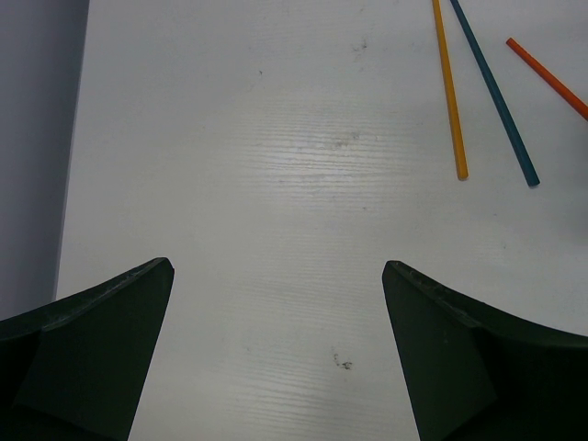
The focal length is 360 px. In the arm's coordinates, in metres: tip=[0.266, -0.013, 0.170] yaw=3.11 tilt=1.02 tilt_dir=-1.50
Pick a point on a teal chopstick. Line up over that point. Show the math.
Teal chopstick: at (493, 92)
Where the gripper would land: (314, 271)
Error right in the image ≈ 0.147 m
Error up in the image ≈ 0.144 m
Image right, in the arm's axes = (cos(yaw), sin(yaw)) = (cos(3.11), sin(3.11)) = (-1.000, 0.032)
Image up, in the arm's axes = (-sin(yaw), cos(yaw)) = (-0.032, -1.000)
Move = error right × image right + error up × image up = 0.147 × (-1.000, 0.032) + 0.144 × (-0.032, -1.000) = (-0.152, -0.139) m
Target = tip + move = (0.266, -0.013) + (-0.152, -0.139) = (0.114, -0.152) m
Distance to move = √((-0.152)² + (-0.139)²) = 0.206 m
Lined up to begin with (within 0.02 m)? 0.206 ≥ 0.02, so no
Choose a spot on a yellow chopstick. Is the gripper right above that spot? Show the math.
Yellow chopstick: at (449, 92)
Where the gripper would land: (314, 271)
Error right in the image ≈ 0.113 m
Error up in the image ≈ 0.147 m
Image right, in the arm's axes = (cos(yaw), sin(yaw)) = (cos(3.11), sin(3.11)) = (-1.000, 0.032)
Image up, in the arm's axes = (-sin(yaw), cos(yaw)) = (-0.032, -1.000)
Move = error right × image right + error up × image up = 0.113 × (-1.000, 0.032) + 0.147 × (-0.032, -1.000) = (-0.118, -0.143) m
Target = tip + move = (0.266, -0.013) + (-0.118, -0.143) = (0.148, -0.156) m
Distance to move = √((-0.118)² + (-0.143)²) = 0.185 m
Lined up (within 0.02 m)? 0.185 ≥ 0.02, so no
